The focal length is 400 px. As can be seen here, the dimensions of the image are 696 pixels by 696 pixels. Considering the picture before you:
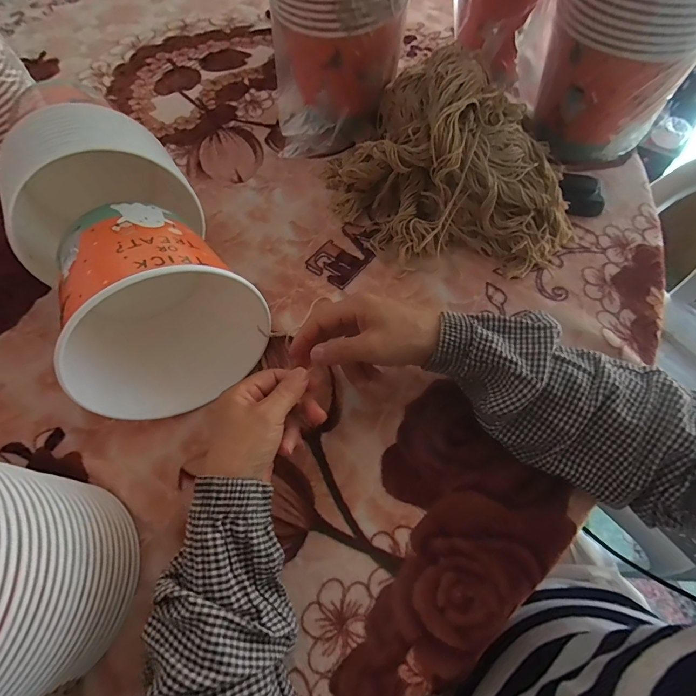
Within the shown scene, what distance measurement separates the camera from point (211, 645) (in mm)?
235

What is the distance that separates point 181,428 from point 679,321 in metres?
0.881

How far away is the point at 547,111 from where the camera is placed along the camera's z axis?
489 mm

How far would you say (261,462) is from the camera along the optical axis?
0.948 ft

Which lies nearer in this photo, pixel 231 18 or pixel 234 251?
pixel 234 251

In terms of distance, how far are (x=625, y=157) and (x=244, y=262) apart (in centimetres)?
49.8

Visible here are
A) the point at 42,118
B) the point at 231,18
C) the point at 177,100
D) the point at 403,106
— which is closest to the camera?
the point at 42,118

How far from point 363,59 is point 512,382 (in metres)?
0.403

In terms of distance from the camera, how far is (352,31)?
433 millimetres

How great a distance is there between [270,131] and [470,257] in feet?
1.155

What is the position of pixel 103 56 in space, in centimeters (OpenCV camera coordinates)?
(-43.1, -51.4, 70.1)

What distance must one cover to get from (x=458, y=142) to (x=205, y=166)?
1.140 ft

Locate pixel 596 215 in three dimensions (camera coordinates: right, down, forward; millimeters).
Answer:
(293, -156, 468)

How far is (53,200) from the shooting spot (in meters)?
0.439

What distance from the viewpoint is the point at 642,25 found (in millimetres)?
369

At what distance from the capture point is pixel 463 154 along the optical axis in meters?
0.417

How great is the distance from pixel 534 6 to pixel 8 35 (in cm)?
93.9

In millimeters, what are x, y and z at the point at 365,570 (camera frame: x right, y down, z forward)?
(14, 179, 322)

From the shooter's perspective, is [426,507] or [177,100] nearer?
[426,507]

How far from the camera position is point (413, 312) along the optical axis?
32.9cm

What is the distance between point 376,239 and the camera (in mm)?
474

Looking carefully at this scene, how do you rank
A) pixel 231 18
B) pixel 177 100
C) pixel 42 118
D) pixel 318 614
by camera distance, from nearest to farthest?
pixel 318 614
pixel 42 118
pixel 177 100
pixel 231 18

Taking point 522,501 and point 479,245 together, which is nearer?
point 522,501
